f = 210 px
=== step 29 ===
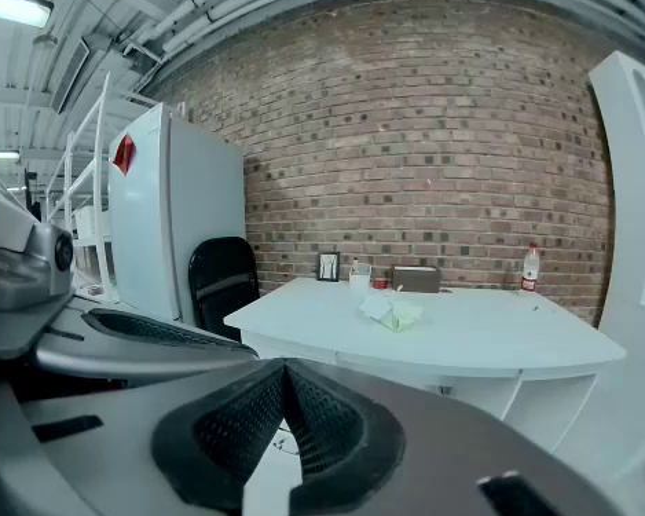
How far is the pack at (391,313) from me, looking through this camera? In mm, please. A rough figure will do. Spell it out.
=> five hundred thirty-nine millimetres
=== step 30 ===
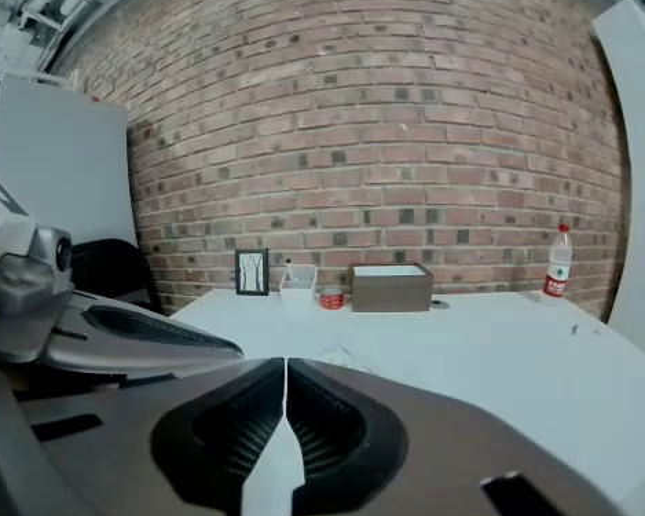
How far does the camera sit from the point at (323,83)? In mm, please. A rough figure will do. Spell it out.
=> four hundred ninety-nine millimetres
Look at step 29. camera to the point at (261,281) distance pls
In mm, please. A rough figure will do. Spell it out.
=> one thousand two hundred four millimetres
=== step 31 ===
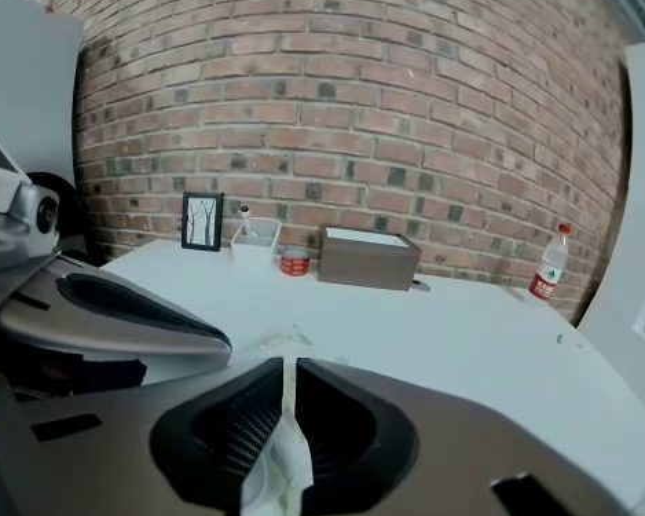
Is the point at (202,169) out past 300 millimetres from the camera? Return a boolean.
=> true
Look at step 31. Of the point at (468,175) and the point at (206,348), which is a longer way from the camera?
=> the point at (468,175)
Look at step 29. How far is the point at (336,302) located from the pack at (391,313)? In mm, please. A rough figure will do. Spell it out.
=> two hundred sixty-six millimetres
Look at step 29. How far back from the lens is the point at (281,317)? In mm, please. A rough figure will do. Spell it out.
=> six hundred thirty-one millimetres
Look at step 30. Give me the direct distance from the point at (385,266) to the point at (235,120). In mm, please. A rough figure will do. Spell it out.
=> six hundred thirty-five millimetres
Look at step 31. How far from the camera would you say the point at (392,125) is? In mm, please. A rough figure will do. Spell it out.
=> four hundred twenty millimetres
